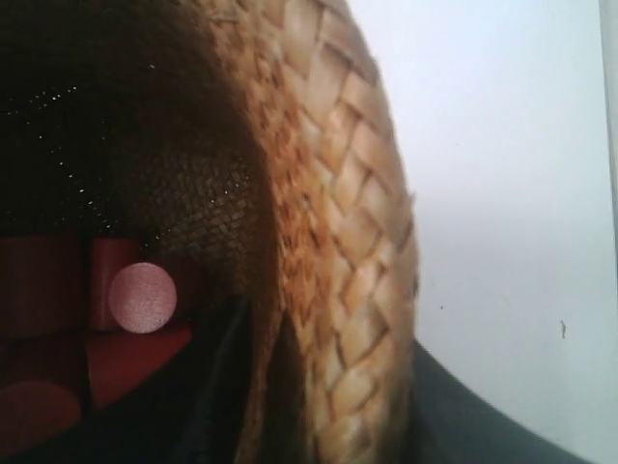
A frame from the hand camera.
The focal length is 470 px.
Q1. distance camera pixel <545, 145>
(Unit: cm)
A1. 42.6 cm

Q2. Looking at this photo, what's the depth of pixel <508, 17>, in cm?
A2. 47.0 cm

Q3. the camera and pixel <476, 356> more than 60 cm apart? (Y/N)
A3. N

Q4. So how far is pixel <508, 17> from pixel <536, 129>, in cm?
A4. 12.2 cm

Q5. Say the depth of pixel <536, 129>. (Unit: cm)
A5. 43.1 cm

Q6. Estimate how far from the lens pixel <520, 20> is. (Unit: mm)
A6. 471 mm

